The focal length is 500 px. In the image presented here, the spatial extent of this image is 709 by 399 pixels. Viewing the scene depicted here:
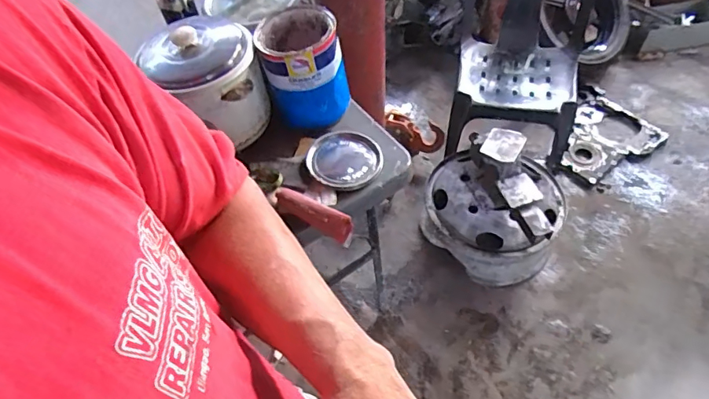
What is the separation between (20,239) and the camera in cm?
19.6

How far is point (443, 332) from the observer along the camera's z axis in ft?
5.00

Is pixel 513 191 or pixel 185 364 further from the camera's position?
pixel 513 191

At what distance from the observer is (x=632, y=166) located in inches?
75.38

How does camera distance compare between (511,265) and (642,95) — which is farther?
(642,95)

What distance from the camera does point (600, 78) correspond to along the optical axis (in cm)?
234.6

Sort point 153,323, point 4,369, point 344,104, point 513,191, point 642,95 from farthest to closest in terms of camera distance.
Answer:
point 642,95
point 513,191
point 344,104
point 153,323
point 4,369

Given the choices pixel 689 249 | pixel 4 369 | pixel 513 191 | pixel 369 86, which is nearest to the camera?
pixel 4 369

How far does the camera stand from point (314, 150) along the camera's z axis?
3.378 feet

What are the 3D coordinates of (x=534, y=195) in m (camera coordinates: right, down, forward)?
(0.516, -0.012, 1.420)

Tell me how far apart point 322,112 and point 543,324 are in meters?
0.98

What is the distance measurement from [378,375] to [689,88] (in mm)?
2485

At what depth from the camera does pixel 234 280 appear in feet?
1.25

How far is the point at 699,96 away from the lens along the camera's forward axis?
219.2 cm

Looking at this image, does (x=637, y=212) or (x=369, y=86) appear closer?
(x=369, y=86)

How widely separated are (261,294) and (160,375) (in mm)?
130

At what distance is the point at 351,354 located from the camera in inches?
13.05

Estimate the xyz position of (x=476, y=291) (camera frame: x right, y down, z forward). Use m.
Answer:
(0.397, 0.298, 1.614)

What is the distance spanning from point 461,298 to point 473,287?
0.06 meters

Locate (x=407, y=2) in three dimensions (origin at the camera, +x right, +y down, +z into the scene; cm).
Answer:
(24.5, -91.0, 229.5)

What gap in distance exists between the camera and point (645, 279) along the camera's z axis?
5.489 ft

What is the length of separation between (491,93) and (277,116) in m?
0.86

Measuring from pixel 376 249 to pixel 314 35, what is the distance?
543 millimetres
